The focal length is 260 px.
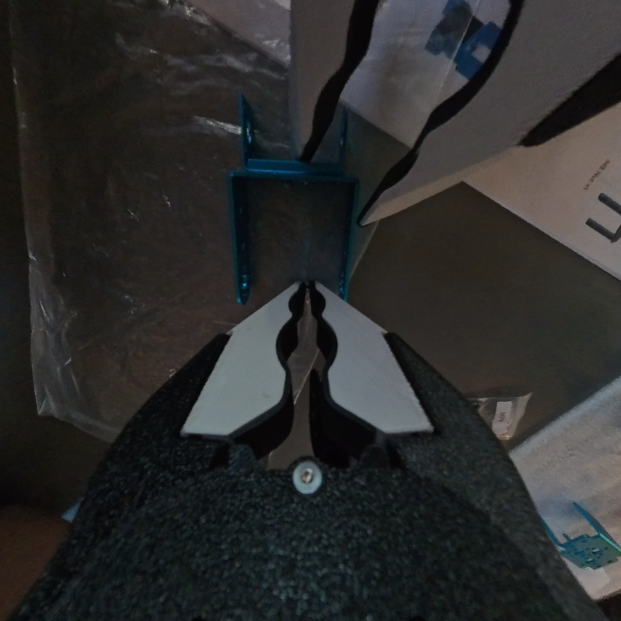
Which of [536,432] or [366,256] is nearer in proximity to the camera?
[366,256]

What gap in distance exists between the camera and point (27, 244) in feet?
0.476

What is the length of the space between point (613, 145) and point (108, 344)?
0.300 meters

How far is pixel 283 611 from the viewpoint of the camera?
0.121 ft

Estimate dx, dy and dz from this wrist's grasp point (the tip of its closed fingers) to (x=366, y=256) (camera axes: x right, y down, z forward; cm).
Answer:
(3.3, -1.5, -0.4)

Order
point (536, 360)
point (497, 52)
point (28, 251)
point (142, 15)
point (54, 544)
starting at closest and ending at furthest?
point (497, 52)
point (142, 15)
point (28, 251)
point (536, 360)
point (54, 544)

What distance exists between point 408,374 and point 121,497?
75 mm

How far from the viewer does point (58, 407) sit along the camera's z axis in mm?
193

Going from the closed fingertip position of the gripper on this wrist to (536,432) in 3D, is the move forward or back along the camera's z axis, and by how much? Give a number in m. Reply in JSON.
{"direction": "forward", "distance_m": 0.051}

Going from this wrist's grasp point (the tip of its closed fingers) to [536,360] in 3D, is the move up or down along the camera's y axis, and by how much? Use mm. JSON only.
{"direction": "down", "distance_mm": 49}

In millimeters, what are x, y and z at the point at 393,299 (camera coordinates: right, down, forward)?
(50, -7, 159)

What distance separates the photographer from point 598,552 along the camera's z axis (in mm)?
217

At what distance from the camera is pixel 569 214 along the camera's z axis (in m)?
0.138

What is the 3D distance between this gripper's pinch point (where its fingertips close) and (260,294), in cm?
3.0

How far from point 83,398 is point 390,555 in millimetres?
233

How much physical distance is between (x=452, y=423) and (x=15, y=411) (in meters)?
0.290

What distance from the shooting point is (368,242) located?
145mm

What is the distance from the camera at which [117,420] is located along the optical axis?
198 mm

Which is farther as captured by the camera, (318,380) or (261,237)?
(318,380)

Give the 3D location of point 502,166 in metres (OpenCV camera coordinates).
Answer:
(0.095, -0.071, 0.129)

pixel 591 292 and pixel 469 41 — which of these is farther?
pixel 591 292

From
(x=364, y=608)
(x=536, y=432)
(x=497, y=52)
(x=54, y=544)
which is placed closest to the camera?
(x=364, y=608)

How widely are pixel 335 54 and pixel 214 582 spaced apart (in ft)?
0.399

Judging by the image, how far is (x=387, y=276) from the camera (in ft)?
0.502

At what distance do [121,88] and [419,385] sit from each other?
0.570 feet

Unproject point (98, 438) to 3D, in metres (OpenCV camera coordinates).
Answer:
(-0.167, 0.101, 0.206)

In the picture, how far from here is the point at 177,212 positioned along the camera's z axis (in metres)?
0.139
